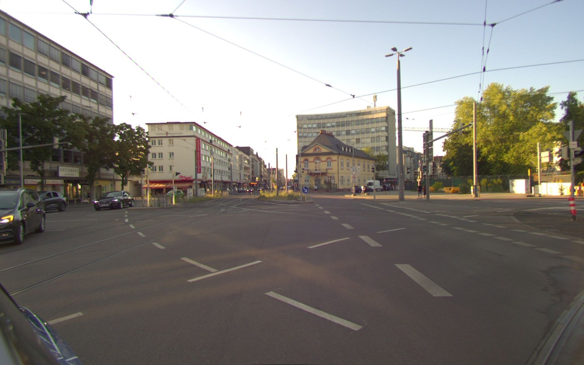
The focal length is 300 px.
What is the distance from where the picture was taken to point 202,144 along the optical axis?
73.9 metres

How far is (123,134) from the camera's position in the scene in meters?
43.9

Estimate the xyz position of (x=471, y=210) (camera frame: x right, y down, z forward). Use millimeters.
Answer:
(9438, 1466, 15591)

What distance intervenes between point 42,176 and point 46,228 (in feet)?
78.8

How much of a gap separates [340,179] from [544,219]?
6140 cm

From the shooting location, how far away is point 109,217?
684 inches

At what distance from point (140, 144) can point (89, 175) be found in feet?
29.6

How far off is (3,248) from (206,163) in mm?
69680

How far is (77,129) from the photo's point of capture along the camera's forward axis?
32.9m

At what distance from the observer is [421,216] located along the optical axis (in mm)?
13160

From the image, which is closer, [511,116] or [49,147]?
[49,147]

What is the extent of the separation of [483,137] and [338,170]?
29718 mm

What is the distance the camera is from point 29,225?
10.0m

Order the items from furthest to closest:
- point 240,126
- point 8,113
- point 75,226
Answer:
point 8,113, point 240,126, point 75,226

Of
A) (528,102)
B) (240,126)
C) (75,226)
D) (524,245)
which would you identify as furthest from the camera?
(528,102)

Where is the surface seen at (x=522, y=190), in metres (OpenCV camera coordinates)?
(30.78, 1.16, 39.69)

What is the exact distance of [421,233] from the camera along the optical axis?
8493mm

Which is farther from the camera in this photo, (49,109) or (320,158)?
(320,158)

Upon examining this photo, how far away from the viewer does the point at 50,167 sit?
3682cm

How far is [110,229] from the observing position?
1165 centimetres

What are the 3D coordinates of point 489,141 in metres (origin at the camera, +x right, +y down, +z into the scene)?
(41.78, -8.00, 62.78)

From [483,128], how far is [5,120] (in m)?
73.1

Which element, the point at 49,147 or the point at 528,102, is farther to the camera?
the point at 528,102
